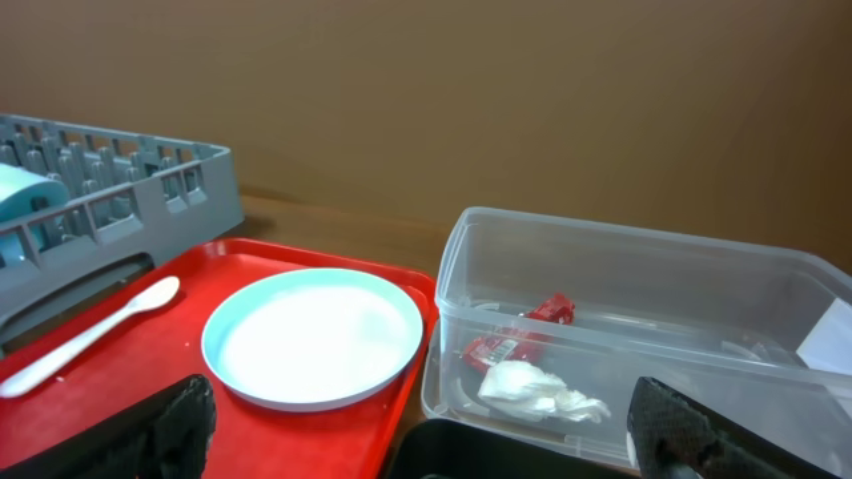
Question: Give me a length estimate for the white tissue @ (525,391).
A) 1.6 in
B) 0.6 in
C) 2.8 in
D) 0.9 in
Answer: C)

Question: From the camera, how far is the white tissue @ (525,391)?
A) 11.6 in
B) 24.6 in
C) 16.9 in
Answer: A)

